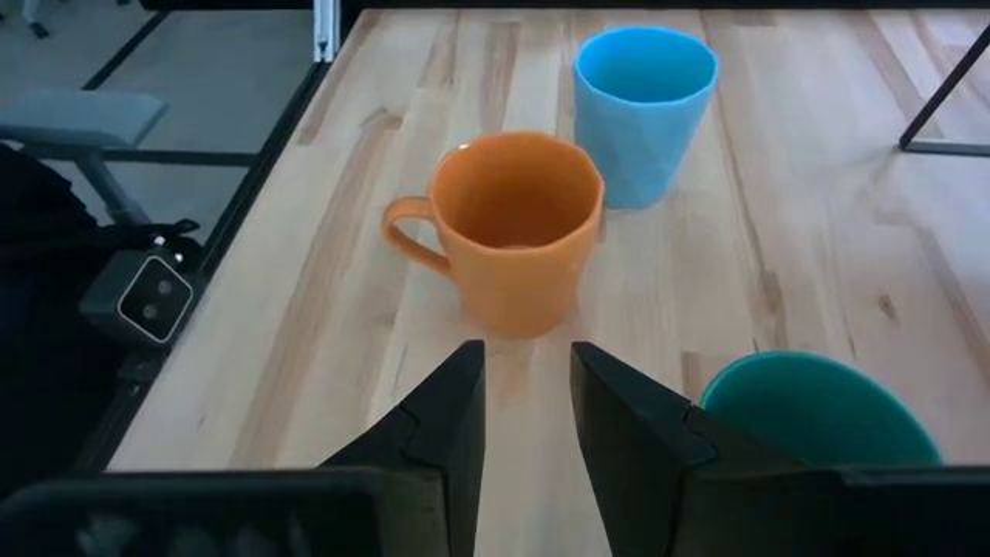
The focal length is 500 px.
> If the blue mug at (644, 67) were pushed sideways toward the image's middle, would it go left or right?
Left
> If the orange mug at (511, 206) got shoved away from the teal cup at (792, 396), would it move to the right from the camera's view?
No
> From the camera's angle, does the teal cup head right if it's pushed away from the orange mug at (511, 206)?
Yes
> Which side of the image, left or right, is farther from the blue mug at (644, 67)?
Left
